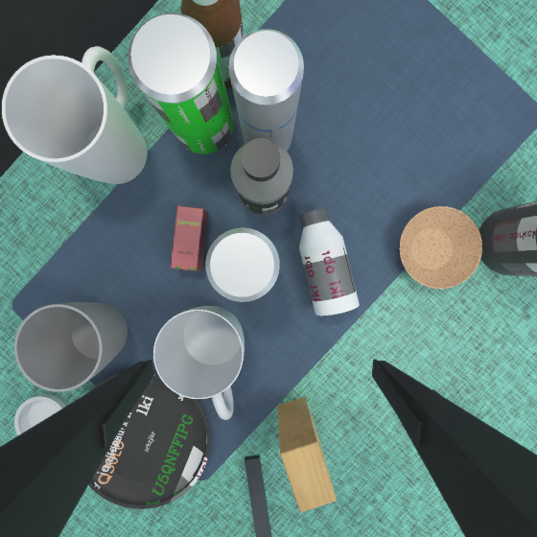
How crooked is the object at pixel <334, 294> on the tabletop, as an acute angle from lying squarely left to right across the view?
About 76°
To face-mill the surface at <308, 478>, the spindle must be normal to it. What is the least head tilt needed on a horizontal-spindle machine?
About 90°
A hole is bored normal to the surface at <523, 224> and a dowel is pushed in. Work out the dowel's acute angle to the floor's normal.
About 90°
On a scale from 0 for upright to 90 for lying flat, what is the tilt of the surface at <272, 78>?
About 90°
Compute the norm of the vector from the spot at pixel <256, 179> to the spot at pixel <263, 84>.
About 6.6 cm
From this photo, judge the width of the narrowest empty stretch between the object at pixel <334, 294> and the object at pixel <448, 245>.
About 5.4 cm
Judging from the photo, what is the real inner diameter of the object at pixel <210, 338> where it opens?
About 7.8 cm
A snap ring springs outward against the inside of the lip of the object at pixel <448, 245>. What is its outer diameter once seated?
About 8.4 cm
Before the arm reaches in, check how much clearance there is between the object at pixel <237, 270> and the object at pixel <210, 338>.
About 2.5 cm
